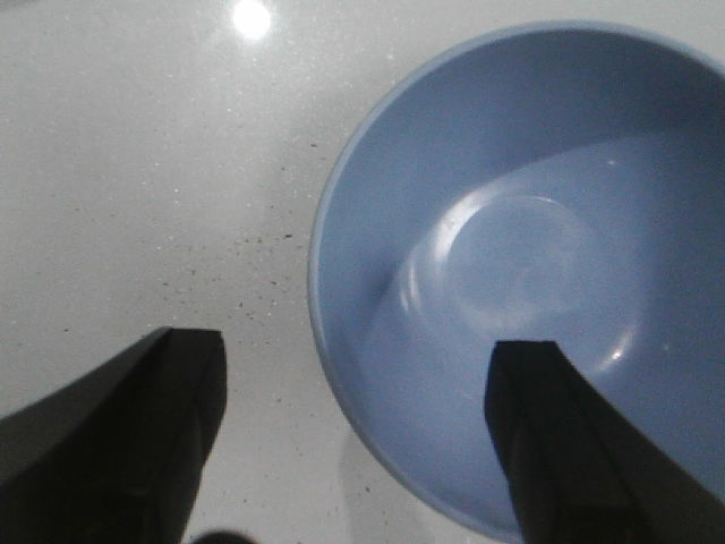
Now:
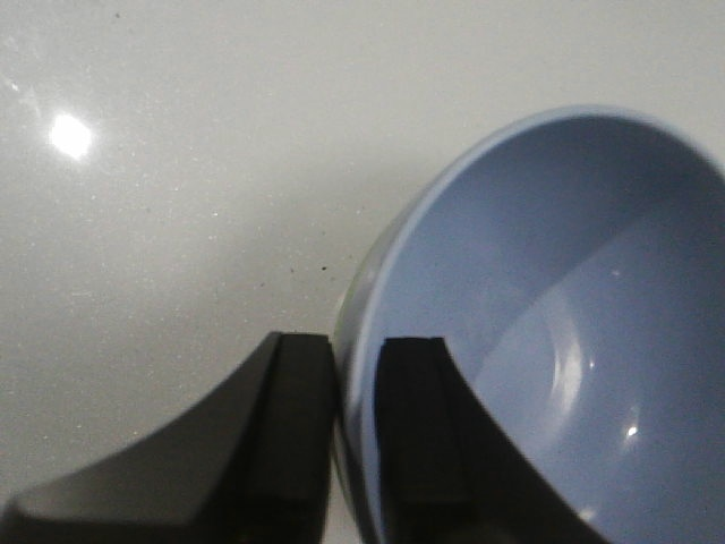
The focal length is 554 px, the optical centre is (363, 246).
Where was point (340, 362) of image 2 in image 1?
on the gripper
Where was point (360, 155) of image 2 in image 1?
out of view
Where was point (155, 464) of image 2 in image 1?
on the gripper
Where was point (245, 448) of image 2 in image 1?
on the gripper
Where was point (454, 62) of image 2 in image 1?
out of view
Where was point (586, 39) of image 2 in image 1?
out of view
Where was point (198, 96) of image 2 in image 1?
out of view
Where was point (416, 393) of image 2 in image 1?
on the gripper
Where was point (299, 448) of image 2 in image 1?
on the gripper
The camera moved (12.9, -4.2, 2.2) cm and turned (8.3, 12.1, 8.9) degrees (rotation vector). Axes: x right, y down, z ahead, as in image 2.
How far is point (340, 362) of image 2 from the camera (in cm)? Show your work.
Same point in image 1: it moves with the camera, so can't triangulate
Estimated depth ≈ 10.7 cm
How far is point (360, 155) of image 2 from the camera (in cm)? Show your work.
Same point in image 1: out of view, so can't triangulate
Estimated depth ≈ 21.6 cm
